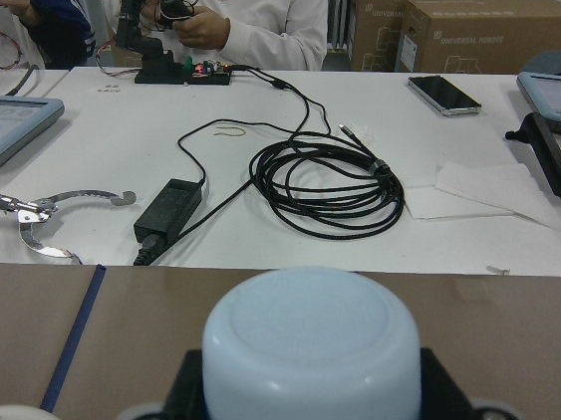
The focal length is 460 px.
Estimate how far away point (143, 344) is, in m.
0.374
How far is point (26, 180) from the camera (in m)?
0.683
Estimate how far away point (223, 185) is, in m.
0.679
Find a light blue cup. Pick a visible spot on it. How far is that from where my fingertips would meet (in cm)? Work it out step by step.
Where the fingertips would meet: pixel (307, 371), depth ≈ 16.0 cm
Light blue cup: pixel (312, 348), depth ≈ 11.0 cm
Forward = object depth - fingertip depth = 11.0 - 16.0 = -5.0 cm
Right of the fingertips ≈ -0.2 cm
Down from the fingertips ≈ -2.3 cm
Distance = √(forward² + right² + down²) = √((-5.0)² + (-0.2)² + (-2.3)²) = 5.5 cm
